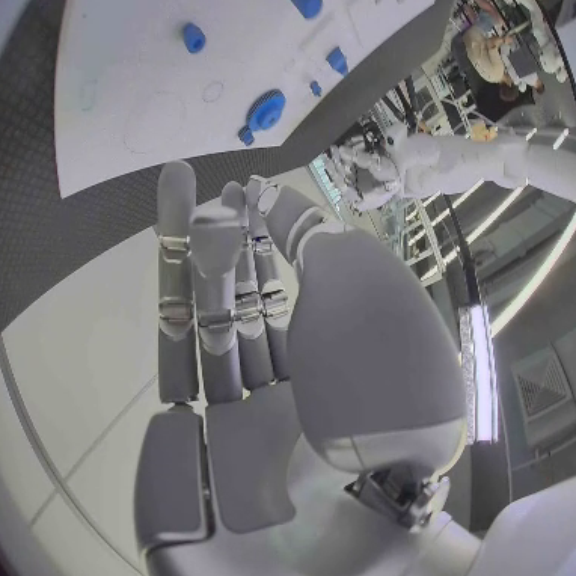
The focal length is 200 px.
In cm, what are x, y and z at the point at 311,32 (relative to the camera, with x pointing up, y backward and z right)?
(21.5, -14.3, 1.8)

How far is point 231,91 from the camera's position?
170 millimetres

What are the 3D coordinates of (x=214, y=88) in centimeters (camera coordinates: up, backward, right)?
(15.2, -15.2, -7.6)

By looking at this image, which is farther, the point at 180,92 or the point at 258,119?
the point at 258,119

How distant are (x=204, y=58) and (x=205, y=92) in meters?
0.04

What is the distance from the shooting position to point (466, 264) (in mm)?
521

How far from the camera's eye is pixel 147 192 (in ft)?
0.72

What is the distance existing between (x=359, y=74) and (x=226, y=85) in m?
0.31

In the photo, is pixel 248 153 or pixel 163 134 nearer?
pixel 163 134

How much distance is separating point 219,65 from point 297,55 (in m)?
0.10

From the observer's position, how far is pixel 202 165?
10.48 inches

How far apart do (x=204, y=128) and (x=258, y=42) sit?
0.333ft

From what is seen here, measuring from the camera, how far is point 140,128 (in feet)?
0.43

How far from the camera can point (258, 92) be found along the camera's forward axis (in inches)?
7.83

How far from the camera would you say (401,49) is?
256 mm

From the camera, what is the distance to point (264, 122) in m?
0.23

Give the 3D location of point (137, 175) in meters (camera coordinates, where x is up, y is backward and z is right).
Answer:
(0.095, -0.181, -0.173)

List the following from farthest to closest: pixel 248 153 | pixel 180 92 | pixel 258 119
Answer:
pixel 248 153
pixel 258 119
pixel 180 92

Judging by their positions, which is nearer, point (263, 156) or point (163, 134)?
point (163, 134)

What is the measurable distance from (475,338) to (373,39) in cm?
67.7

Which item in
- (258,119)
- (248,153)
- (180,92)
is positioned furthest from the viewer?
(248,153)

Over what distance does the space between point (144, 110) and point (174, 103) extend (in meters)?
0.03

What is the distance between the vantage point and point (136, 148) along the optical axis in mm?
147
